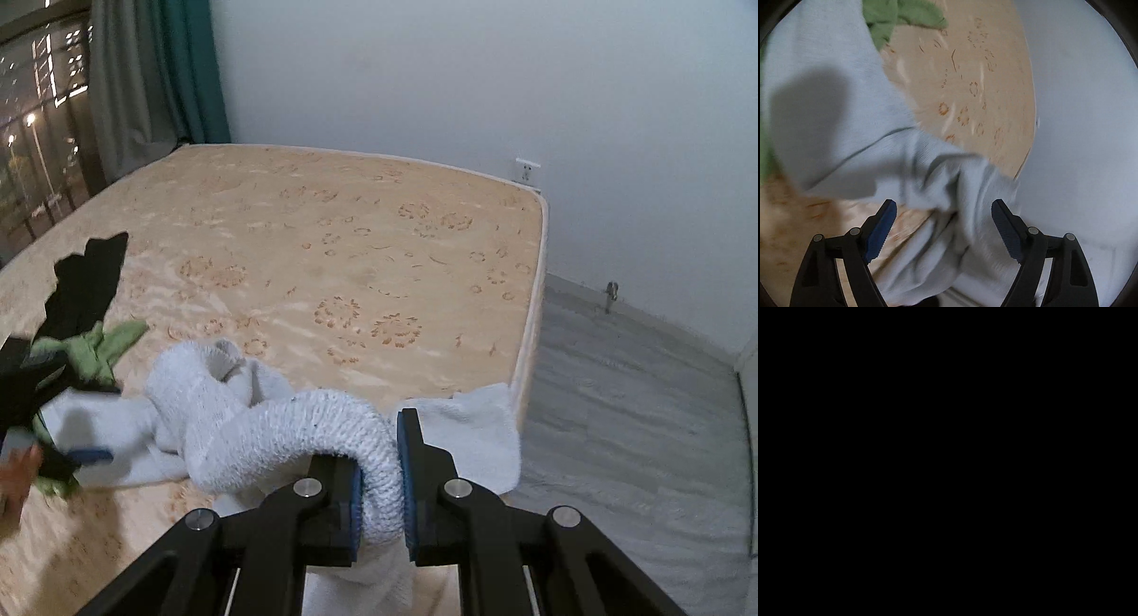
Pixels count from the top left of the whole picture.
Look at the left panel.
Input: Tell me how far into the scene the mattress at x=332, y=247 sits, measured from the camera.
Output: about 0.623 m
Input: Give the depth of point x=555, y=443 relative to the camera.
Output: about 0.793 m
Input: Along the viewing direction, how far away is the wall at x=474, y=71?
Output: about 0.807 m
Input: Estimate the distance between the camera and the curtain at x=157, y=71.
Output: about 0.900 m
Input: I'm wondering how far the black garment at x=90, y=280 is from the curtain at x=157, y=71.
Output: about 1.018 m
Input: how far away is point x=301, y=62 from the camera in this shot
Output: about 0.990 m
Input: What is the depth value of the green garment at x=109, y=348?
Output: about 0.426 m
